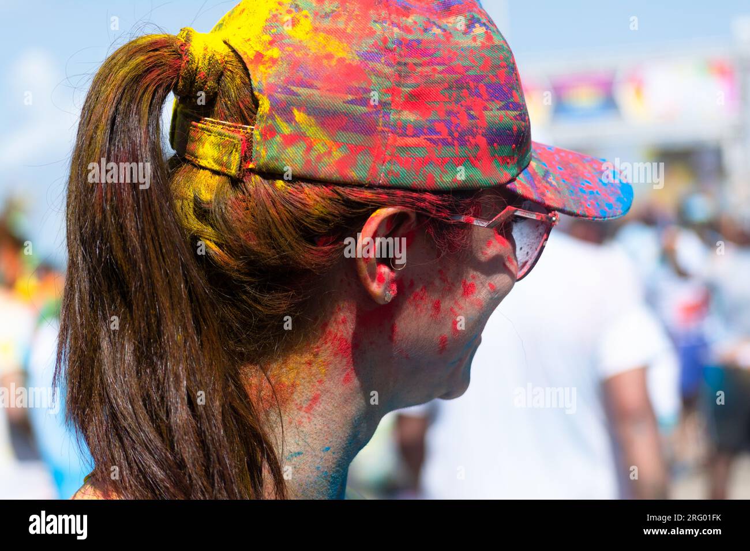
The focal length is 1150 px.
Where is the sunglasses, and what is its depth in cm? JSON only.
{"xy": [521, 230], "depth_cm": 73.8}
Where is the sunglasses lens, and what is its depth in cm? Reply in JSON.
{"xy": [528, 242], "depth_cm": 74.6}
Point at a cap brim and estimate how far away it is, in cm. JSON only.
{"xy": [573, 184], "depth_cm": 76.6}
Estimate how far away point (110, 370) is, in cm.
65.3
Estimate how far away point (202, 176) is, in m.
0.672
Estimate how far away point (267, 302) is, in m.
0.670
